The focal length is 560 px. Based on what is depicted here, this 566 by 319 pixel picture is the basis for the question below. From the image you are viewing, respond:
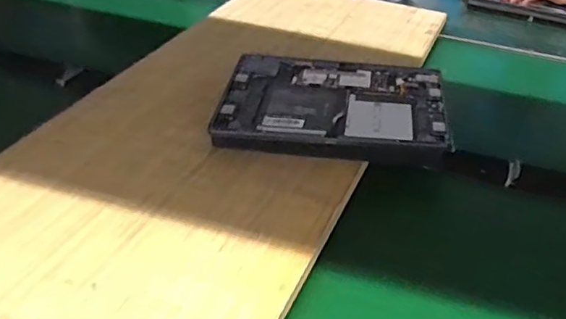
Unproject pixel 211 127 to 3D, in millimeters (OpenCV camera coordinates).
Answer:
(-69, -36, 617)

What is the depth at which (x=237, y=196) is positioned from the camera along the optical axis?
1.866 feet

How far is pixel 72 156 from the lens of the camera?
627mm

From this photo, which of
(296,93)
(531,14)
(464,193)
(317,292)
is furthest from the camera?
(531,14)

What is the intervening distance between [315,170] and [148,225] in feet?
0.53

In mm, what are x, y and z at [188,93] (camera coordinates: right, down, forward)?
(-106, -81, 704)

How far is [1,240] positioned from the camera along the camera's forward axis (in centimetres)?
54.9

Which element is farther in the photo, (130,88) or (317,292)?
(130,88)

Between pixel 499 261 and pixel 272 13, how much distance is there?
0.54 meters

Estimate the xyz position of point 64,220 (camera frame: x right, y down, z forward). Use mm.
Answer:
(-187, 51, 562)

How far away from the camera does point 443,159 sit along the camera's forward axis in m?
0.59

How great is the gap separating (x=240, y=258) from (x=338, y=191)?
0.12 metres

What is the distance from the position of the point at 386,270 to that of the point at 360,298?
0.148ft

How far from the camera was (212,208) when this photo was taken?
560mm

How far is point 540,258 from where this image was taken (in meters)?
0.51

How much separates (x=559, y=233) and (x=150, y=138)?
0.43m

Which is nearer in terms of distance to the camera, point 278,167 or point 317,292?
point 317,292

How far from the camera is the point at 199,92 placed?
0.71 m

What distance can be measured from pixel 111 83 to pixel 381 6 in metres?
0.44

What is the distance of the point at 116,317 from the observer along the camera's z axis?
467 millimetres

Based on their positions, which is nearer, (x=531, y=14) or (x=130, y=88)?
(x=130, y=88)

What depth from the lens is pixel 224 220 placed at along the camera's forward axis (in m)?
0.55

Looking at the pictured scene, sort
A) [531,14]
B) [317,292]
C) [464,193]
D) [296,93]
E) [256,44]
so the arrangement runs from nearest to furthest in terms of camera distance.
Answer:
[317,292] → [464,193] → [296,93] → [256,44] → [531,14]
